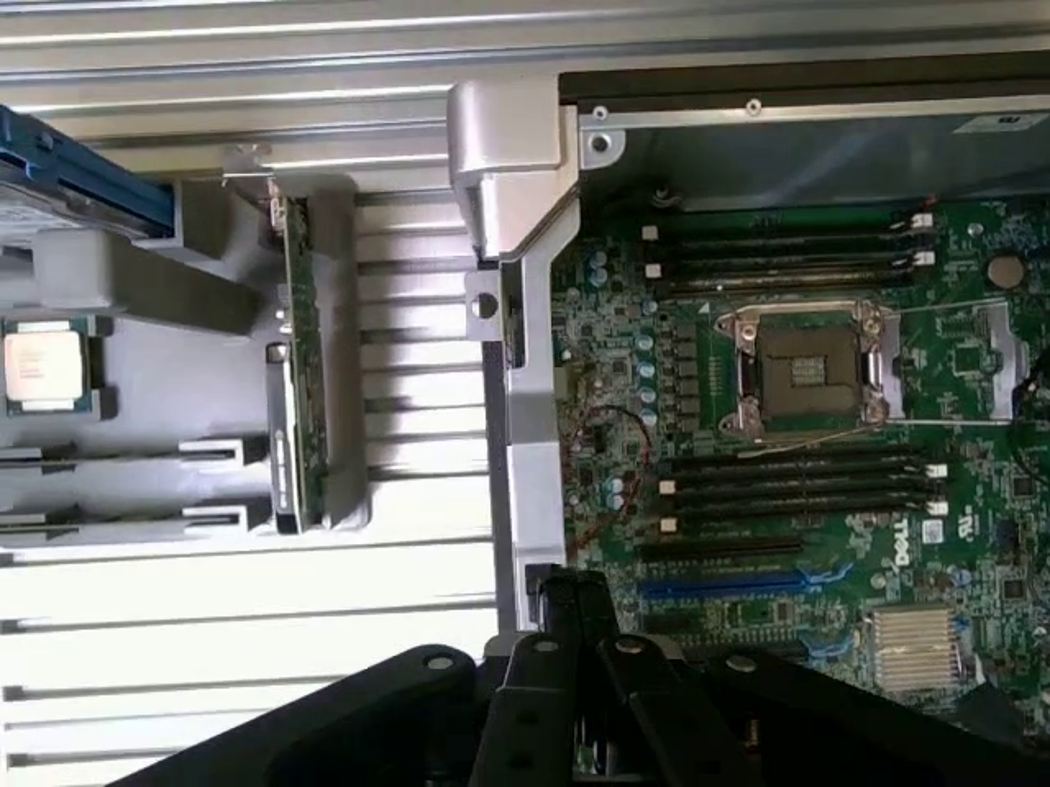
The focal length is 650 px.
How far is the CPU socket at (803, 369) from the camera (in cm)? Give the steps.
Physical size ≈ 7.9 cm
Endpoints: (737, 372), (881, 367)
Size in pixels = sqrt((881 - 737)^2 + (372 - 367)^2) = 144 px
Depth = focal length * physical size / size in pixels = 650 * 7.9 / 144 = 35.7 cm
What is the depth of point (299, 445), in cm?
29.8
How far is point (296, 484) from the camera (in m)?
0.299
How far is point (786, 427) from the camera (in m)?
0.360
